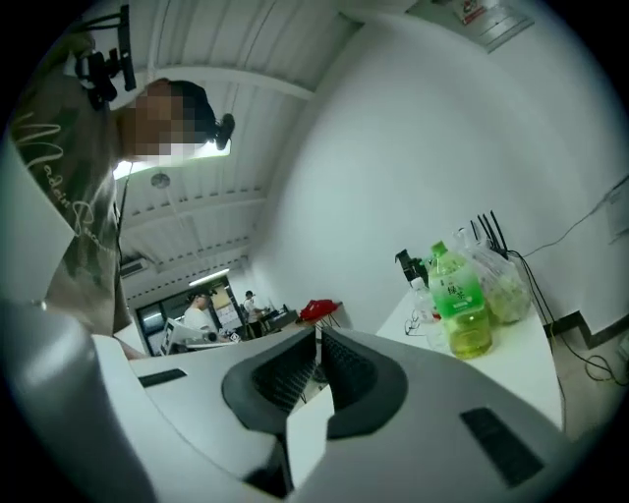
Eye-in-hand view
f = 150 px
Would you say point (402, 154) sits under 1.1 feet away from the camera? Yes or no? No
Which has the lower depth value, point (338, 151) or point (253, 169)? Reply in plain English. Point (338, 151) is nearer the lens.
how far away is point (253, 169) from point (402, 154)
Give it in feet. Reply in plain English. approx 6.5 feet
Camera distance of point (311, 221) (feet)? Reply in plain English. Depth: 5.6 feet.
